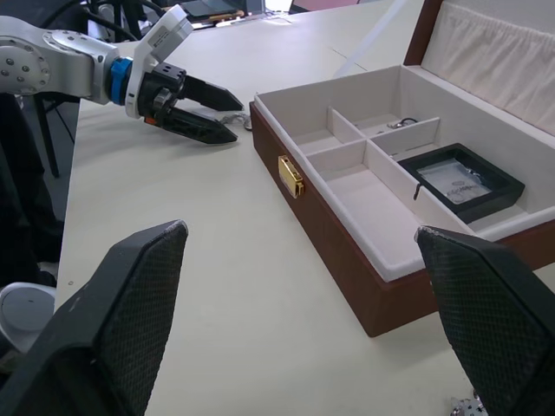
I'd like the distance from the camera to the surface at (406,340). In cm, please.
Maybe 19.5 cm.

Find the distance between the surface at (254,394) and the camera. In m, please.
0.178 m.

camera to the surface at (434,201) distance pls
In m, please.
The camera is 0.237 m from the surface at (434,201).

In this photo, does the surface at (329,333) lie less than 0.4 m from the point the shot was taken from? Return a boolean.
True

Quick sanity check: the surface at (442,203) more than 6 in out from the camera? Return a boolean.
True

